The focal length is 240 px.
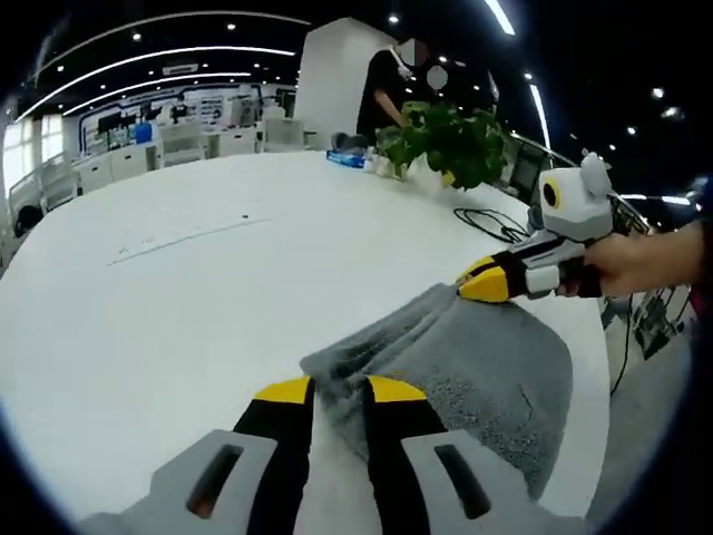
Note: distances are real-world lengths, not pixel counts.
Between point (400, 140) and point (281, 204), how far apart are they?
0.387m

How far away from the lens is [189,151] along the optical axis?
1.753m

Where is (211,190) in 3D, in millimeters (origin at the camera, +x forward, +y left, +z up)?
(421, 296, 173)

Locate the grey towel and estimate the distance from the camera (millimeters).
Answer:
[468,368], 147 millimeters

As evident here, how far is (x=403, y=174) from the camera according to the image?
689mm

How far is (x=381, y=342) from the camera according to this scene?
0.533 feet

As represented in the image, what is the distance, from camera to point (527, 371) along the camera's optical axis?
0.142 metres

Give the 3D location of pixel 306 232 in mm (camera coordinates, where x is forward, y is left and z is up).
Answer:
(322, 59, 54)

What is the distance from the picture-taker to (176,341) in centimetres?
14.6

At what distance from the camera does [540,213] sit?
59.7 centimetres

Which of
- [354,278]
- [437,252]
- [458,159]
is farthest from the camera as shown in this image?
[458,159]

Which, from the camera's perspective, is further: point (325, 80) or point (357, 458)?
point (325, 80)

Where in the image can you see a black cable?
(490,223)

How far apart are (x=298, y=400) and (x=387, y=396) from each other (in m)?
0.037

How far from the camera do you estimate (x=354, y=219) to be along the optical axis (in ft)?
1.268

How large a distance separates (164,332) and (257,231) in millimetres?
190

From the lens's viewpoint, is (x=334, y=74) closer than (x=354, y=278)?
No

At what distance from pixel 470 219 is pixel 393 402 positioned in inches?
22.63

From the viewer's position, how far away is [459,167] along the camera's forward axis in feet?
1.637

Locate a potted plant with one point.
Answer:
(446,143)
